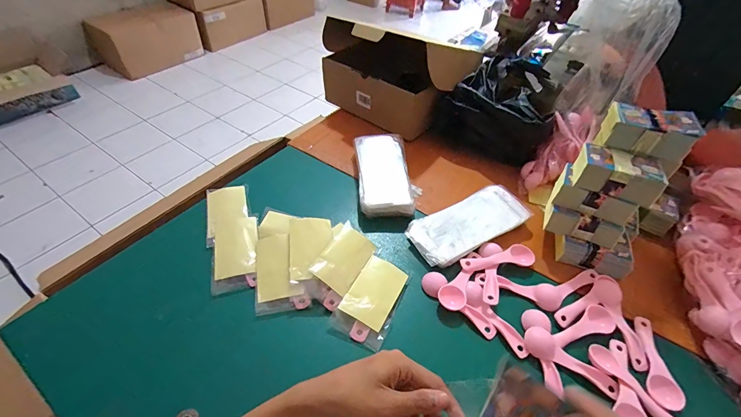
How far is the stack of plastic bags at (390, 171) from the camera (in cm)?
59.7
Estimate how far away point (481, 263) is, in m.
0.481
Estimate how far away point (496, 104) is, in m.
0.631
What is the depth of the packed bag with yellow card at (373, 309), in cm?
44.2
